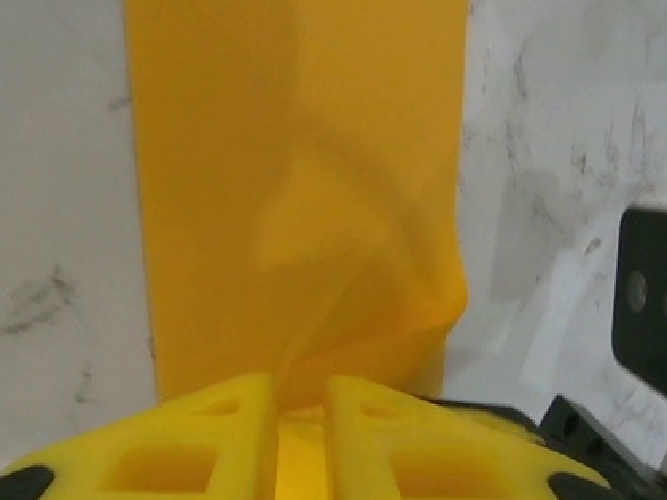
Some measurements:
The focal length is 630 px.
the flat rectangle @ (298, 104) camera range - 13.0 centimetres
pixel (341, 468) depth value - 6.9 centimetres
depth of pixel (499, 486) - 6.7 centimetres
depth of pixel (577, 123) - 22.6 centimetres
camera range to pixel (89, 39) - 9.5 centimetres
depth at pixel (287, 478) - 13.2 centimetres
